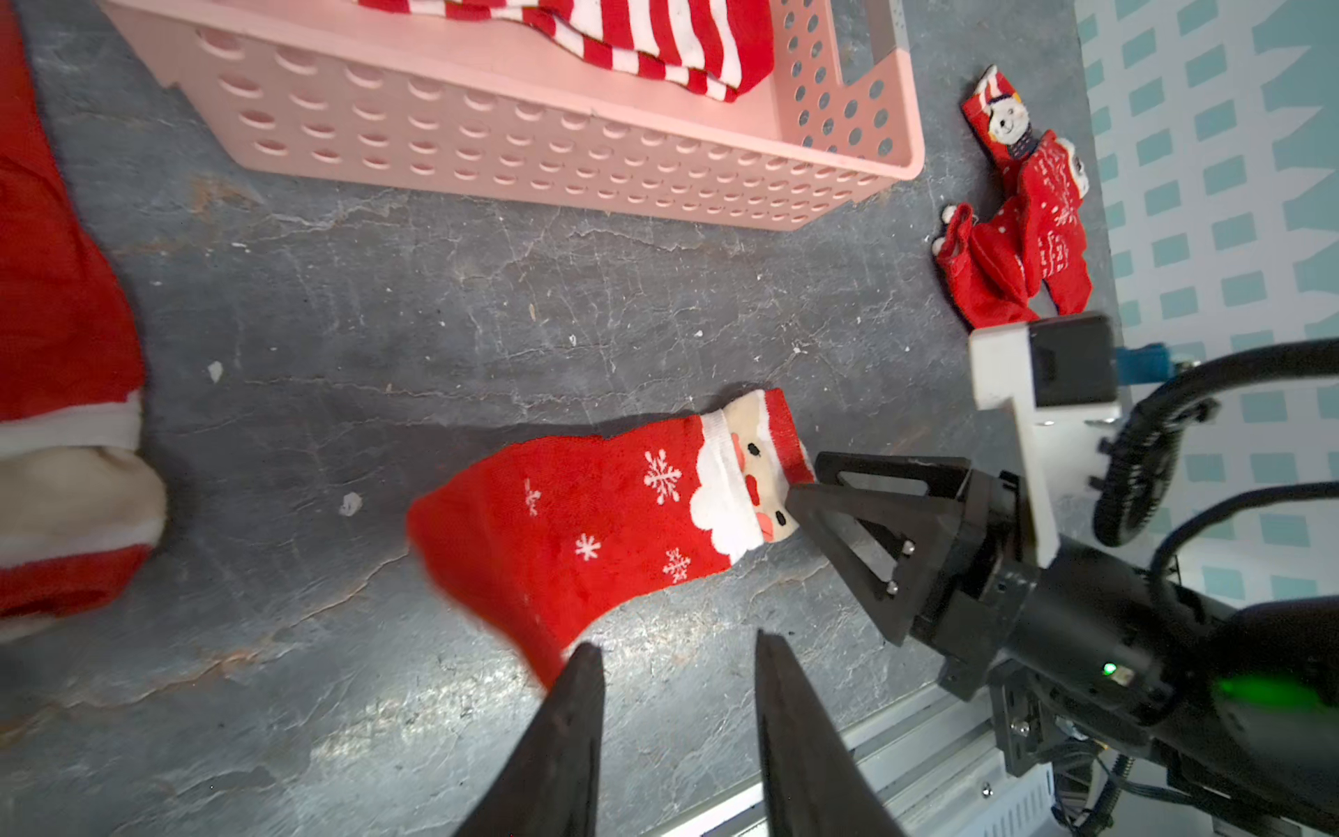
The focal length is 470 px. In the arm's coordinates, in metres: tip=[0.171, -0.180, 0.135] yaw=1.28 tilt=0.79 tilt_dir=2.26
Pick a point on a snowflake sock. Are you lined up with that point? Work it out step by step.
Snowflake sock: pixel (574, 524)
Going straight down, the gripper lands at: (544, 581)
Gap right in the image ≈ 0.013 m
Gap up in the image ≈ 0.020 m
Image right, in the arm's axes = (cos(yaw), sin(yaw)) = (cos(1.28), sin(1.28)) = (0.287, 0.958)
Image up, in the arm's axes = (-sin(yaw), cos(yaw)) = (-0.958, 0.287)
Move = gap right · image right + gap up · image up = 0.013 · (0.287, 0.958) + 0.020 · (-0.958, 0.287) = (-0.015, 0.018) m
Goal = tip + move = (0.171, -0.180) + (-0.015, 0.018) = (0.156, -0.162) m
Distance to move = √((-0.015)² + 0.018²) = 0.023 m
Lined up (within 0.02 m)? 0.023 ≥ 0.02, so no
